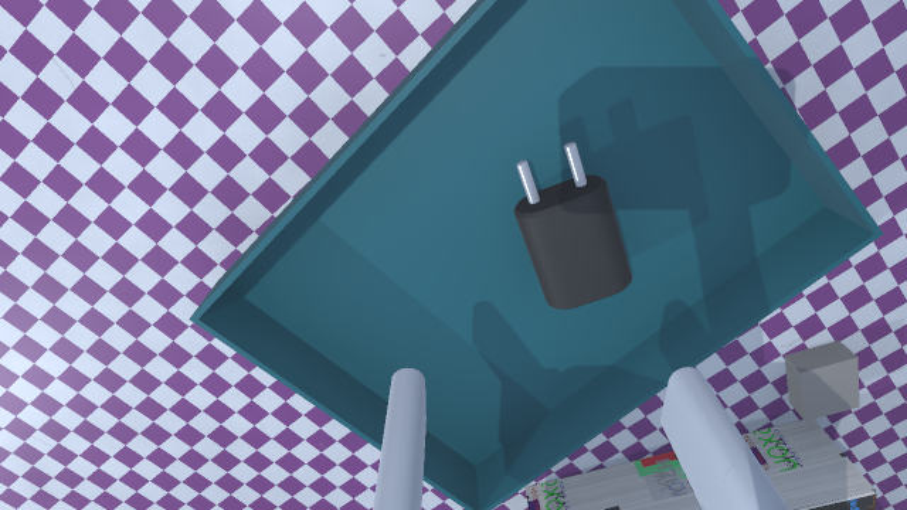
To be level with the block at <822, 380>, the gripper must still advance 8.8 centimeters.
The sideways and vertical offset from the gripper's axis to the plug is 2.1 centimeters right and 1.4 centimeters up.
For the tray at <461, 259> versus the spot at <893, 442>, the item nearer the tool tip is the tray.
The horizontal offset in the image from the tool tip to the block at <822, 380> is 14.9 centimeters right.
Moving straight along its axis, the tool tip reaches the level of the plug after 7.4 centimeters.
